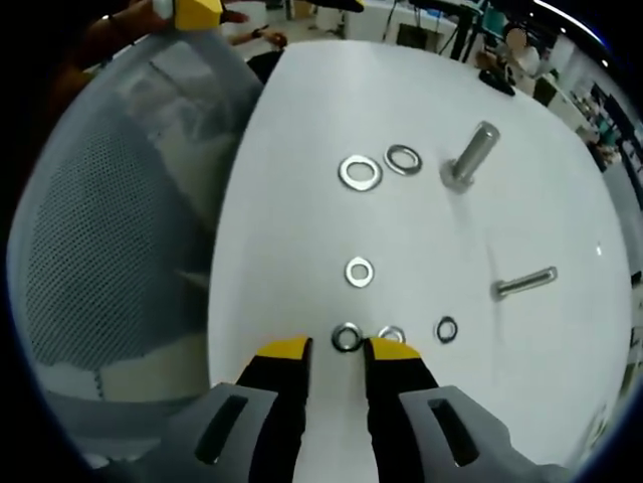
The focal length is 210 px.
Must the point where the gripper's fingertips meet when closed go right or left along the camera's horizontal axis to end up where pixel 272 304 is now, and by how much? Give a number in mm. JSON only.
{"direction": "left", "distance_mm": 40}

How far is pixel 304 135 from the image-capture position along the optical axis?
0.590 ft

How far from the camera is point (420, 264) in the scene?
0.449 ft

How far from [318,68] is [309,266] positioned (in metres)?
0.292

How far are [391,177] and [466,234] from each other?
0.253 ft

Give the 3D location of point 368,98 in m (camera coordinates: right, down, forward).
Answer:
(0.046, -0.172, 0.203)

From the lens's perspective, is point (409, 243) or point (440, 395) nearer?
point (440, 395)

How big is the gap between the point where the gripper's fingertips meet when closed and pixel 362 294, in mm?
36

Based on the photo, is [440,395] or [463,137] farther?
[463,137]

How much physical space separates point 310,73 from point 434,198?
0.804 ft

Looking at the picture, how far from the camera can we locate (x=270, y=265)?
139 millimetres

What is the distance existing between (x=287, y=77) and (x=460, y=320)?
341 millimetres

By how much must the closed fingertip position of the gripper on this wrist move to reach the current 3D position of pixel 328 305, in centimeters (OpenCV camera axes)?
(-0.5, -2.4, 0.4)

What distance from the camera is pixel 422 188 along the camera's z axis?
158mm

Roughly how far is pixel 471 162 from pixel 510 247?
8.5 cm

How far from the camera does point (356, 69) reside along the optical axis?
0.767 feet

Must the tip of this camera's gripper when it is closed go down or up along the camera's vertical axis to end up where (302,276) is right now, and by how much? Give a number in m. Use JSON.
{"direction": "up", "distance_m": 0.042}

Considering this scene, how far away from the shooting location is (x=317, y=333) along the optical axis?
0.124 metres

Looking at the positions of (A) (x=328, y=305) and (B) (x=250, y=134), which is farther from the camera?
(B) (x=250, y=134)

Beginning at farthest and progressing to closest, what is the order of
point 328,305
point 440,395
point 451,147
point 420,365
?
point 451,147 → point 328,305 → point 420,365 → point 440,395

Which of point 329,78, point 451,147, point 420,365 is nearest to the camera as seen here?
point 420,365

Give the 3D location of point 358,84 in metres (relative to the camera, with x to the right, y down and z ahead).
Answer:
(0.038, -0.208, 0.216)

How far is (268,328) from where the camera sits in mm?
125

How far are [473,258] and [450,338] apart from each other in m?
0.064

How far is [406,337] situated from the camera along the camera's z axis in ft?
0.397

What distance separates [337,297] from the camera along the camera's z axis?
0.131 metres

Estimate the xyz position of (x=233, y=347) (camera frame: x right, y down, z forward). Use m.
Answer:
(-0.063, 0.068, 0.120)
